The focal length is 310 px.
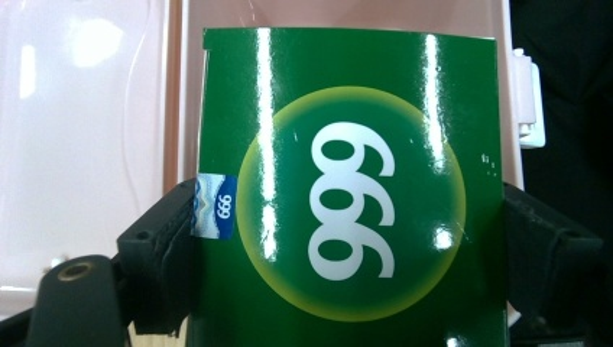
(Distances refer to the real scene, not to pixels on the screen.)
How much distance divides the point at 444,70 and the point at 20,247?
0.241 meters

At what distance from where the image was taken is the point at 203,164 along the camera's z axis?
7.6 cm

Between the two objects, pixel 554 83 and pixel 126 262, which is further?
pixel 554 83

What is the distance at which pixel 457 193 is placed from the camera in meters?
0.074

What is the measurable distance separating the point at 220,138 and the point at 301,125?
0.020 m

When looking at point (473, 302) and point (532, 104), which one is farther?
point (532, 104)

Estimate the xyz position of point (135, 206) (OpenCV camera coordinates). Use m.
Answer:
(-0.100, 0.019, 0.182)

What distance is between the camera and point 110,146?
187 mm

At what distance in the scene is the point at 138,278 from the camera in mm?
64

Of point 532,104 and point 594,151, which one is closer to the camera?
point 532,104

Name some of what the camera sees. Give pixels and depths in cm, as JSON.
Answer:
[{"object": "green box", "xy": [347, 195], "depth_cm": 7.4}, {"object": "pink case", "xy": [87, 130], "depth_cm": 18.9}]

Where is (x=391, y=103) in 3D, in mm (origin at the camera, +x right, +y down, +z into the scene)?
(20, -17, 75)

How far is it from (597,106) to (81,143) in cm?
40.6

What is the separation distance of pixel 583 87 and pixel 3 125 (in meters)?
0.445

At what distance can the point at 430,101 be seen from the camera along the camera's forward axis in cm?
7.5

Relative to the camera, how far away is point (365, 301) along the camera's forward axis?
0.240 feet

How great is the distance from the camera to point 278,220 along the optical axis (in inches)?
2.91

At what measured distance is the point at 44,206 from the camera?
0.610 feet
